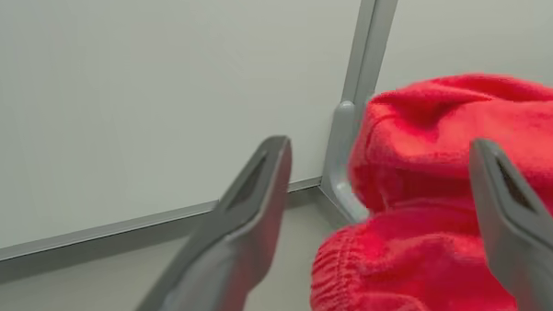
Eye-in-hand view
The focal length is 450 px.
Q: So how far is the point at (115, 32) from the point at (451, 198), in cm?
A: 51.1 cm
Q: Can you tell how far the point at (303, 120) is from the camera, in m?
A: 0.751 m
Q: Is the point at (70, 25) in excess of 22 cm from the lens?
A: yes
